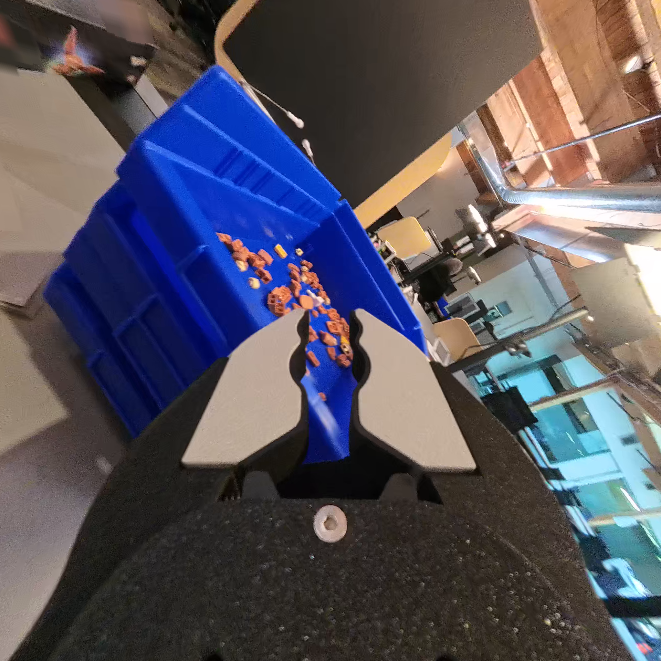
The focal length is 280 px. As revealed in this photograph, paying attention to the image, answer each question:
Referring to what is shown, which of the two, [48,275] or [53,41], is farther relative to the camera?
[53,41]

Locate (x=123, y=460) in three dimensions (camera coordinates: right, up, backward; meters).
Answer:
(-0.047, -0.029, -0.063)

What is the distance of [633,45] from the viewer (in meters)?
2.662

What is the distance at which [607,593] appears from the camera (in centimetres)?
327.4

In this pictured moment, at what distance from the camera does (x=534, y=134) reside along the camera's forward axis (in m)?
4.320

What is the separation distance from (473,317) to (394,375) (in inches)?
148.89

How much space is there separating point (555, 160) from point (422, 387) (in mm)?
6063

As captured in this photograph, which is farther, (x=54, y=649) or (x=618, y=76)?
(x=618, y=76)

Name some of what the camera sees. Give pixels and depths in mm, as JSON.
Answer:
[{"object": "open blue plastic parts bin", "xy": [171, 286], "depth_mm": 172}]

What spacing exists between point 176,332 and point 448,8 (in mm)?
586

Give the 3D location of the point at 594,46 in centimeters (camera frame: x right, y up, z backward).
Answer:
(276.4, 297.7, -290.5)

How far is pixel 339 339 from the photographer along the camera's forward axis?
1.246ft

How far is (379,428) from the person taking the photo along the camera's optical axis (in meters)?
0.072

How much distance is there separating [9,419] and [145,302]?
126 mm

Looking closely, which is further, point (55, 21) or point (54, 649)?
point (55, 21)

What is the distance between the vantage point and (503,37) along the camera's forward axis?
16.92 inches

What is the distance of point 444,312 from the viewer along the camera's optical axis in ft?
12.848

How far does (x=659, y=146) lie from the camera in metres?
2.951
